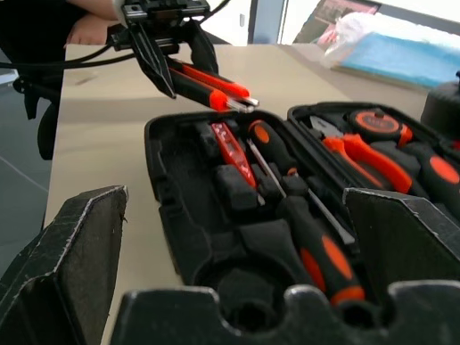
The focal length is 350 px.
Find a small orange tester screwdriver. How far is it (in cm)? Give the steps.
Pixel: (226, 151)
Endpoints: (224, 161), (243, 151)
Size in the image = sqrt((243 - 224)^2 + (161 - 151)^2) = 21 px
Physical size ≈ 1.8 cm
Distance from the camera = focal length * physical size / size in the image = 350 * 1.8 / 21 = 30.0 cm
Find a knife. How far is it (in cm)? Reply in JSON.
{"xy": [210, 86], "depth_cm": 32.5}
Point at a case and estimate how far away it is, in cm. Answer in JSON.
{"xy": [201, 207], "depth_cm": 26.2}
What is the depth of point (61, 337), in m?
0.062
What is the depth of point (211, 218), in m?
0.253
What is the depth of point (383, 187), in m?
0.274
